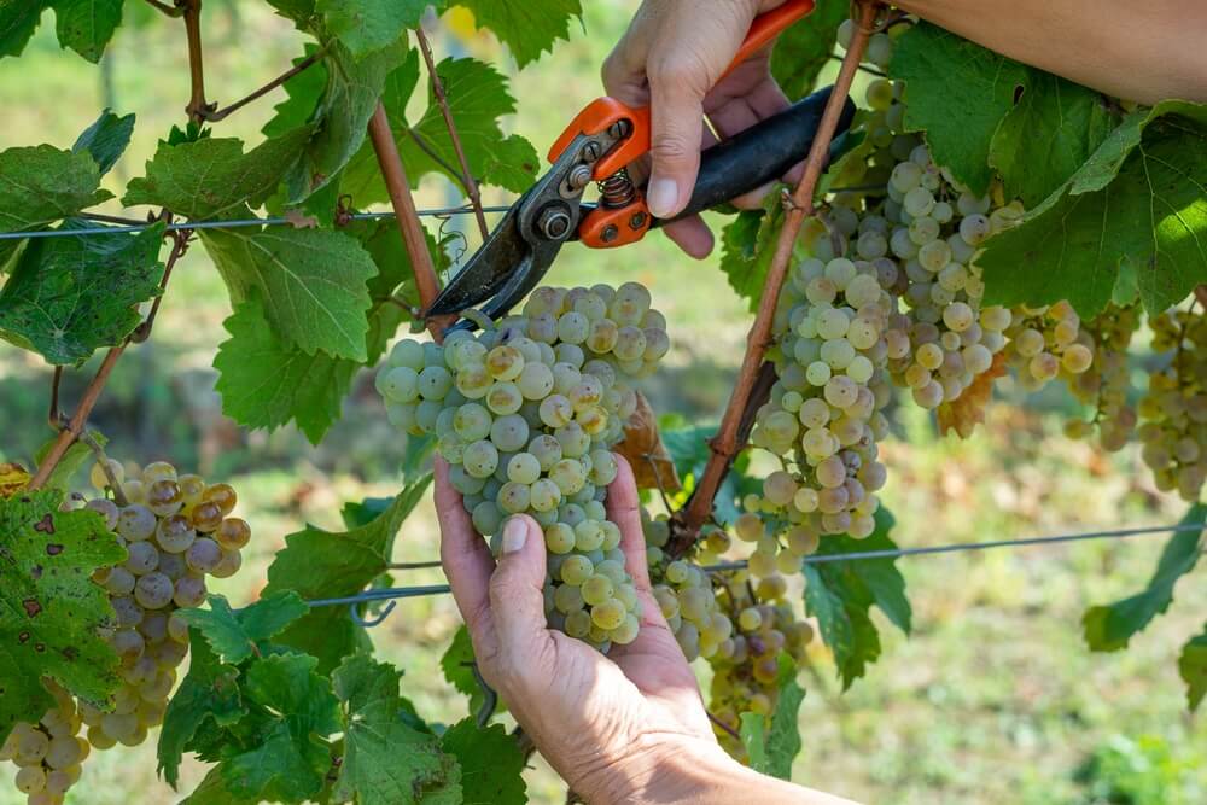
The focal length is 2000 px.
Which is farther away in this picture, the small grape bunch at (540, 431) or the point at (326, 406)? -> My answer is the point at (326, 406).
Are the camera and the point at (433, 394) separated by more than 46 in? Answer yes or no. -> No.
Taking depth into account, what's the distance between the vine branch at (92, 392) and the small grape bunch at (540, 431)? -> Best guess: 8 in.
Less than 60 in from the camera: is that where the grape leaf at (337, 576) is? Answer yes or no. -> Yes.
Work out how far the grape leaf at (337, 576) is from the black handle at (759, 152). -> About 11 in apart.
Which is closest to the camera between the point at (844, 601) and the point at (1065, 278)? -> That would be the point at (1065, 278).
